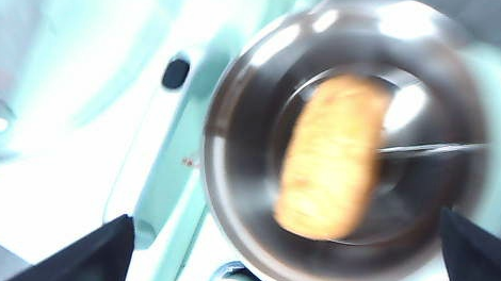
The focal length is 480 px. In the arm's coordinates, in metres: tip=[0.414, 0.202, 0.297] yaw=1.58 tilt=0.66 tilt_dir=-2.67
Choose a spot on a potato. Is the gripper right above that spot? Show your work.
Potato: at (330, 155)
Where the gripper would land: (378, 222)
Offset right in the image ≈ -0.020 m
Offset up in the image ≈ 0.034 m
Image right, in the arm's axes = (cos(yaw), sin(yaw)) = (cos(1.58), sin(1.58)) = (-0.009, 1.000)
Image up, in the arm's axes = (-sin(yaw), cos(yaw)) = (-1.000, -0.009)
Move = offset right × image right + offset up × image up = -0.020 × (-0.009, 1.000) + 0.034 × (-1.000, -0.009) = (-0.034, -0.020) m
Goal = tip + move = (0.414, 0.202) + (-0.034, -0.020) = (0.380, 0.182) m
Distance to move = √((-0.034)² + (-0.020)²) = 0.039 m
Lined up (within 0.02 m)? 0.039 ≥ 0.02, so no
